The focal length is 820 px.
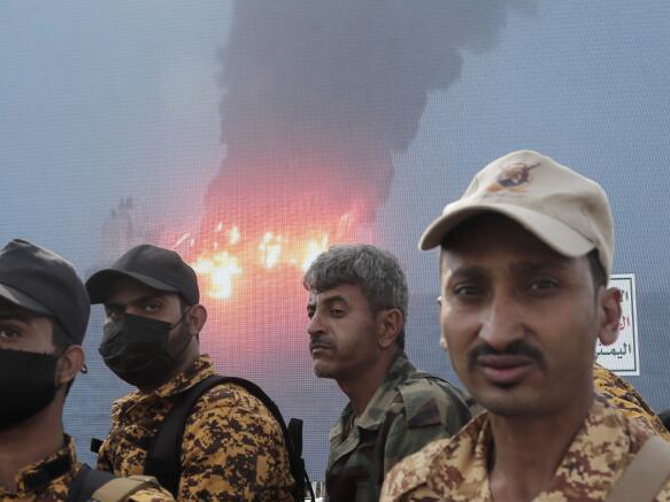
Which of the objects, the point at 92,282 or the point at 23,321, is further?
the point at 92,282

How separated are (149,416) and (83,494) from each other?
1.05 metres

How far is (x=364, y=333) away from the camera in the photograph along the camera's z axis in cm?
283

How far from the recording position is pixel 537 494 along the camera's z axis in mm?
1349

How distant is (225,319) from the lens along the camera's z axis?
10.1 meters

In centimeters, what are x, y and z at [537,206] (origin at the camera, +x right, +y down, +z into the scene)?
(31, -7, 136)

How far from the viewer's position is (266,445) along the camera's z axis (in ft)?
8.05

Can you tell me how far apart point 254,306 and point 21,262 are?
325 inches

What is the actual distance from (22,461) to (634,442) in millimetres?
1247

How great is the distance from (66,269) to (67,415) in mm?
8945

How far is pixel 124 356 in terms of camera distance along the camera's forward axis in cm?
266

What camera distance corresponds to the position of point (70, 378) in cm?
187

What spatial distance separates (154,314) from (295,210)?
7.60 meters

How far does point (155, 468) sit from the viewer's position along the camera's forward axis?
2387 mm

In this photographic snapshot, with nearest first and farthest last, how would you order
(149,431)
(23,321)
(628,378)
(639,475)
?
(639,475) → (23,321) → (149,431) → (628,378)

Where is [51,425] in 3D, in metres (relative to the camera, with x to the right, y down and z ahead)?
(-0.65, 0.40, 1.80)

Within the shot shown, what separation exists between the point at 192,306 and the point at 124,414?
447 mm

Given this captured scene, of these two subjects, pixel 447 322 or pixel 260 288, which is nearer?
pixel 447 322

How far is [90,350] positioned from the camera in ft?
35.1

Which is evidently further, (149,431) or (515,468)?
(149,431)

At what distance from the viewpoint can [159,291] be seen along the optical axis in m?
2.76

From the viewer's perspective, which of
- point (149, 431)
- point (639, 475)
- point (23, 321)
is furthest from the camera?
point (149, 431)

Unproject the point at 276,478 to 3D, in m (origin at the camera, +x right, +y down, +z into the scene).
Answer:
(-0.18, 0.69, 2.46)
